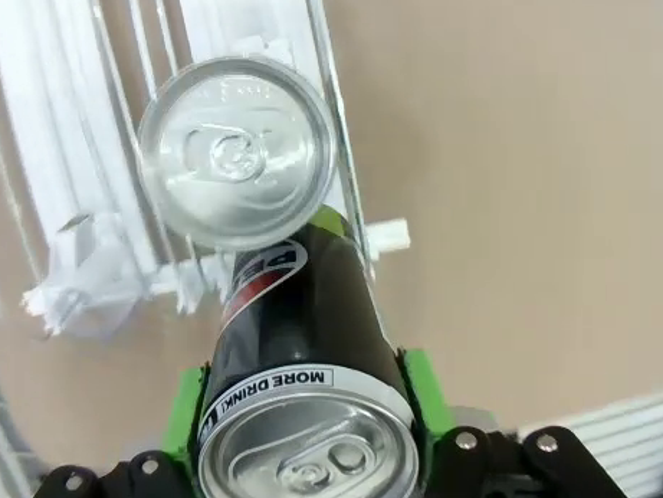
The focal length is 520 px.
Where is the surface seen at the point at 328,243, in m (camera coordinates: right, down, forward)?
(-0.001, -0.002, 0.176)

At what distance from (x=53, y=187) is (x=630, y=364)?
0.430 meters

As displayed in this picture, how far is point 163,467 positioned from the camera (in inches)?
4.03

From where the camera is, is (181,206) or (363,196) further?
(363,196)

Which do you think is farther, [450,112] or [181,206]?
[450,112]

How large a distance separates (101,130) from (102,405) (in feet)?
0.642

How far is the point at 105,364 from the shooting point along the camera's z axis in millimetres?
326

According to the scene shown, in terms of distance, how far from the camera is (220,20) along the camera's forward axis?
0.255 metres

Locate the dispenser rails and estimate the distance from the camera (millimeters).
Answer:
(40, 28), 247 millimeters

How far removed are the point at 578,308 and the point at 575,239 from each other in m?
0.052

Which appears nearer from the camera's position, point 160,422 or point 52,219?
point 52,219

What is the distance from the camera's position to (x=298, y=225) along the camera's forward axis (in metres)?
0.149

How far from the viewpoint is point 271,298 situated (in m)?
0.143

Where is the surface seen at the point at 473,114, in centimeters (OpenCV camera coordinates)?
(8.3, -7.7, 28.6)

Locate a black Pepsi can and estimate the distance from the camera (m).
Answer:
(298, 344), 0.122 m

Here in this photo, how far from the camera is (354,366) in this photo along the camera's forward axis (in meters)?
0.117

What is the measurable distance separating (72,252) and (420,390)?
19.8cm

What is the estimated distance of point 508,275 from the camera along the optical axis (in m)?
0.323

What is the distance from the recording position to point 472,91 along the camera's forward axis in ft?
0.925
